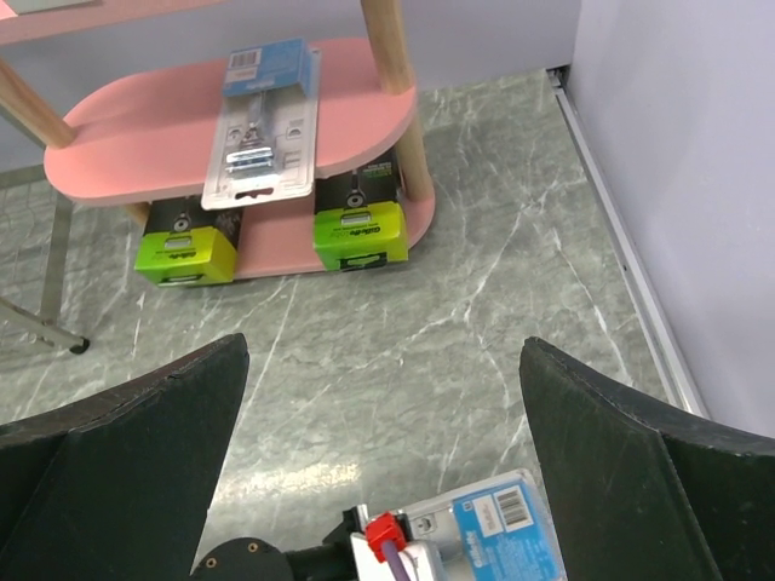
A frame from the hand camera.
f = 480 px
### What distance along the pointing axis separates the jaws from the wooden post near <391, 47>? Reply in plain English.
Moving straight along its axis, the tool tip reaches the level of the wooden post near <391, 47> after 33.6 cm.

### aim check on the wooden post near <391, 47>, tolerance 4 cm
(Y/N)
N.

